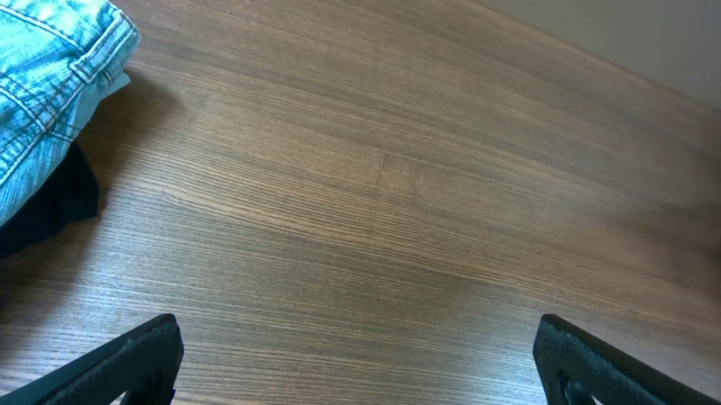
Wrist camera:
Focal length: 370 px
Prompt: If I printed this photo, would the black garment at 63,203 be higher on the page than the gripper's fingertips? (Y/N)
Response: Y

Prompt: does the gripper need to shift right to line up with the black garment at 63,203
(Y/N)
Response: N

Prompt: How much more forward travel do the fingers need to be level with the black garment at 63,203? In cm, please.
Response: 13

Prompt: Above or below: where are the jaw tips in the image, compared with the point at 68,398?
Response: above

